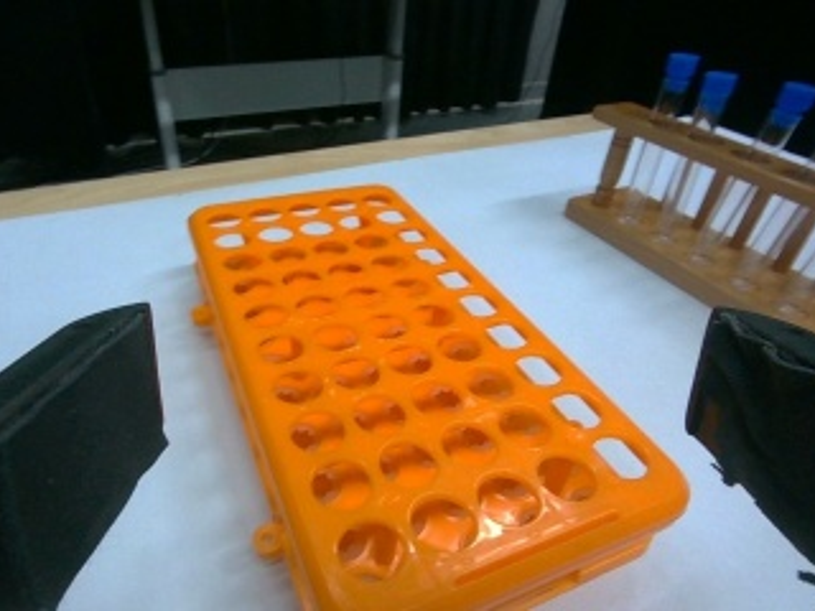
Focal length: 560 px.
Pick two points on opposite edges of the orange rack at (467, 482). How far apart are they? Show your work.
Real span ≈ 14.5 cm
Opposite edges: (256, 545), (502, 299)
Span in pixels = sqrt((502 - 256)^2 + (545 - 299)^2) = 348 px
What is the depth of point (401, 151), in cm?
58.3
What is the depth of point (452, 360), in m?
0.216
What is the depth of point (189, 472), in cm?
22.6
